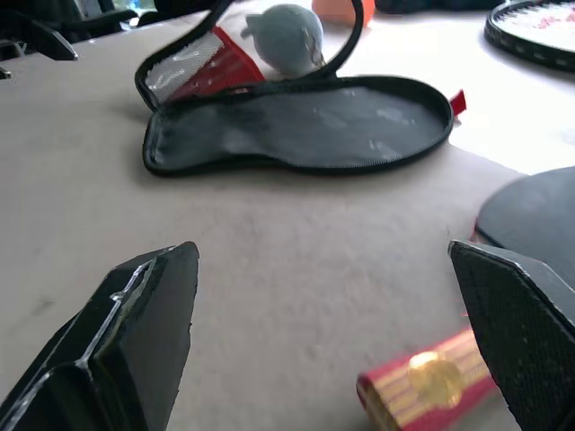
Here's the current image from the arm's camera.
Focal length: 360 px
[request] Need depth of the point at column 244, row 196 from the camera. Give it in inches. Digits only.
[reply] 9.5
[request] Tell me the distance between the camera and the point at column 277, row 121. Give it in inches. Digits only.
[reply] 11.8
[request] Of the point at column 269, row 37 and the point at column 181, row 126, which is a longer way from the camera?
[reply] point at column 269, row 37
